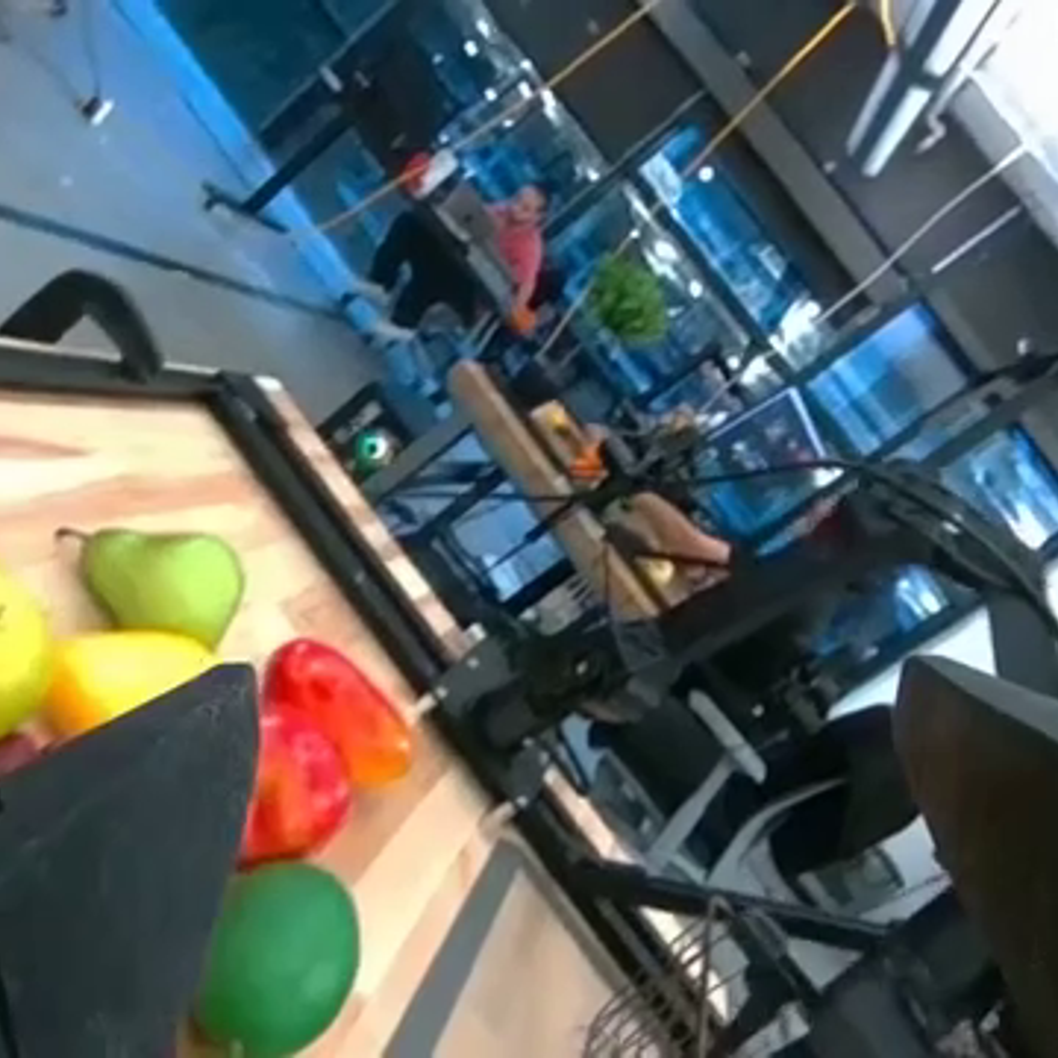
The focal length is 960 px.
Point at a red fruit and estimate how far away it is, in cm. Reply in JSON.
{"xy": [321, 686], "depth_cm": 55.8}
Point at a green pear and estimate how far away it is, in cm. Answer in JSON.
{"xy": [166, 577], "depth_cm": 50.4}
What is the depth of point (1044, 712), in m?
0.088
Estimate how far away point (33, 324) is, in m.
0.660
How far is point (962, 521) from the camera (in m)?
0.627
